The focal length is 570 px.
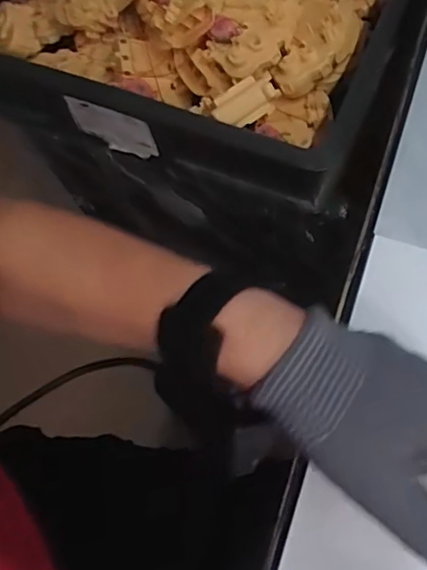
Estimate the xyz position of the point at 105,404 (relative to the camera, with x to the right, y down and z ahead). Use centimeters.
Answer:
(-10.1, 11.1, 60.0)

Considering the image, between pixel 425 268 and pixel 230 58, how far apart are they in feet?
0.76

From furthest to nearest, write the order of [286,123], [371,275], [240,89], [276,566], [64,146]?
[64,146] > [286,123] > [240,89] > [371,275] > [276,566]

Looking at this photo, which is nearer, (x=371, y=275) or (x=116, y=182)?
(x=371, y=275)

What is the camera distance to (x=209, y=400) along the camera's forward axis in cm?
31.4

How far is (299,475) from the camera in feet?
1.06

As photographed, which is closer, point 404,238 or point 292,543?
point 292,543

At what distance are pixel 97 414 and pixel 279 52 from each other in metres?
0.38

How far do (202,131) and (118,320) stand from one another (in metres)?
0.17

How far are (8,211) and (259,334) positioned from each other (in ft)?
0.54

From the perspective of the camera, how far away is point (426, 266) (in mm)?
362

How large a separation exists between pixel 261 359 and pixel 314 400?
28mm

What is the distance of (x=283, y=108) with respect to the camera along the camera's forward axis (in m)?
0.47

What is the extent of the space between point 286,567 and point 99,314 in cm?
15.9

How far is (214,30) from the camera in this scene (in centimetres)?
43.8

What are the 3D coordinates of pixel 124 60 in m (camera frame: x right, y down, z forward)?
(-0.077, -0.193, 0.478)

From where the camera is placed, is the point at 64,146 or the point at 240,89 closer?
the point at 240,89

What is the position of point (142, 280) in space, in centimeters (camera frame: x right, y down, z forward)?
(-3.5, -0.4, 29.5)

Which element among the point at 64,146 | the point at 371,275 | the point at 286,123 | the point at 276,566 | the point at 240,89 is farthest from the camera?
the point at 64,146

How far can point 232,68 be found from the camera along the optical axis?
1.474ft

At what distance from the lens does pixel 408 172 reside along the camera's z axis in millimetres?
384

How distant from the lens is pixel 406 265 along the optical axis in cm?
36.4

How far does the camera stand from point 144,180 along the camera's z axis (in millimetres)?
531
